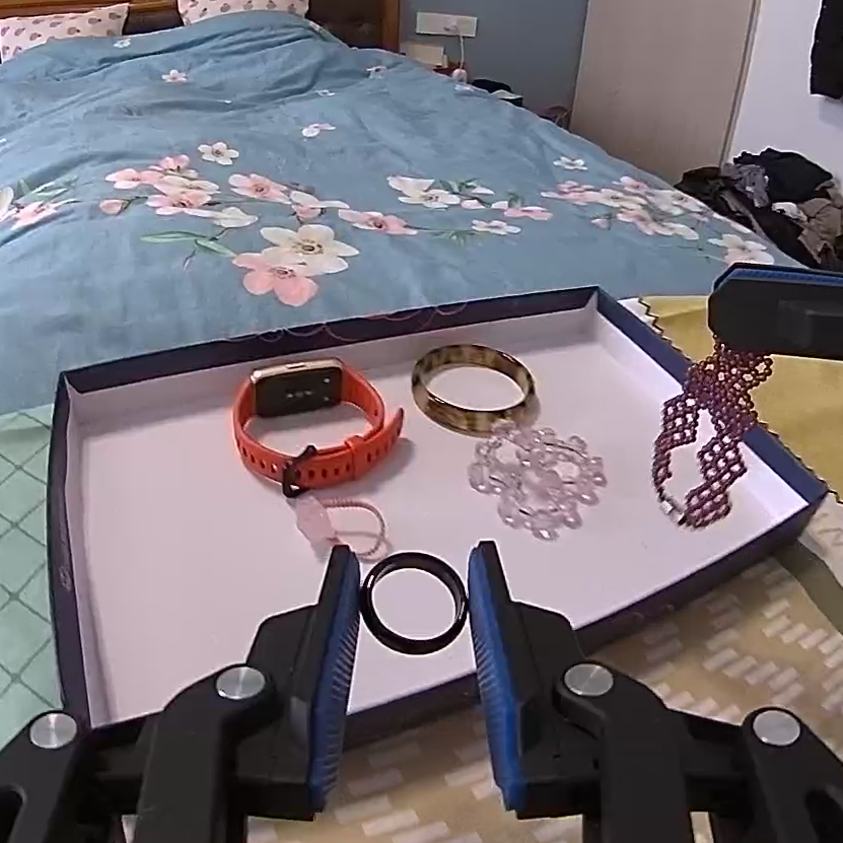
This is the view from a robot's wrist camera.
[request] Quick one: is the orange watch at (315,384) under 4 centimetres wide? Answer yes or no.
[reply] no
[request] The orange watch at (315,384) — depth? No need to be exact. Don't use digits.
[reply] twenty-eight centimetres
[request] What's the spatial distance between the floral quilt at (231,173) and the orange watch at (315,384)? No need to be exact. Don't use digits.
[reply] fifty-nine centimetres
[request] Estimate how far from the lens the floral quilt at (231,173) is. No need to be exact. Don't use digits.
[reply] seventy-six centimetres
